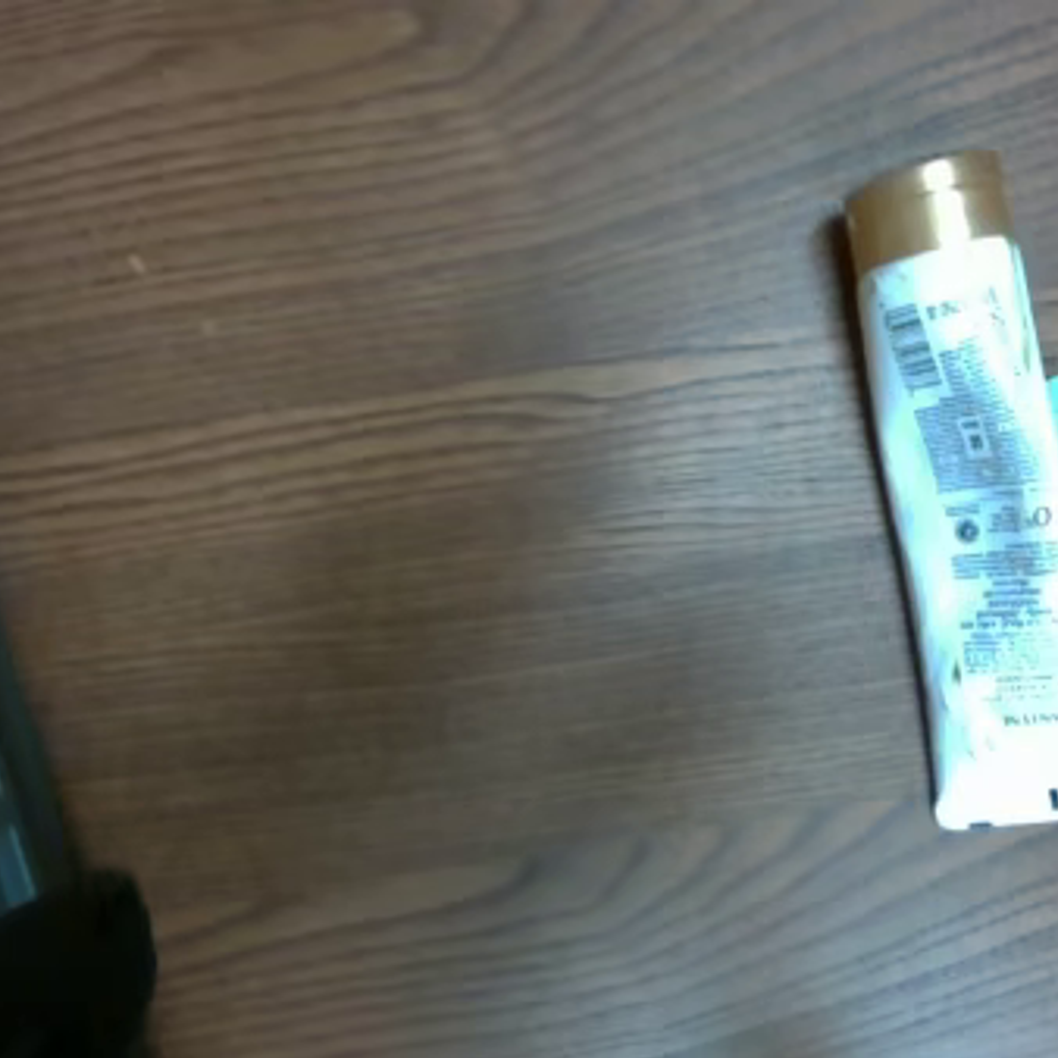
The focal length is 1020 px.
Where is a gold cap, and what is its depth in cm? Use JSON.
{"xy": [924, 208], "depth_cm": 29.4}
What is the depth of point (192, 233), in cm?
33.1
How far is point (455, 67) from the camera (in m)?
0.329
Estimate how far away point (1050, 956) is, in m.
0.358
